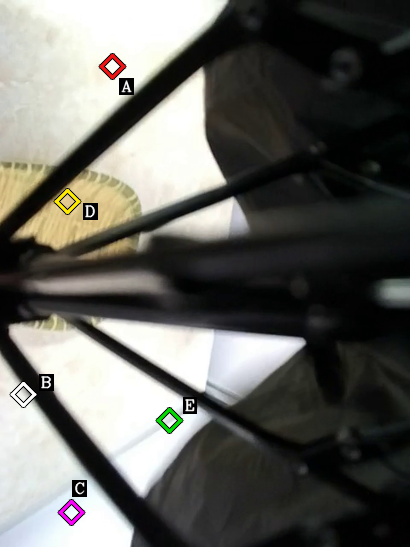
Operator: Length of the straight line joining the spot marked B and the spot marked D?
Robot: 0.223 m
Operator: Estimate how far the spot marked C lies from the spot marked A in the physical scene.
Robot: 0.587 m
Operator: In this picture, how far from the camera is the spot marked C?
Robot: 0.560 m
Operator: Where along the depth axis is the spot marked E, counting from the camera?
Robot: 0.770 m
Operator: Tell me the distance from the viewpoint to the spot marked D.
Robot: 0.432 m
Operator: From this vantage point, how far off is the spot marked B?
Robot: 0.463 m
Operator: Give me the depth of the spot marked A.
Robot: 0.440 m
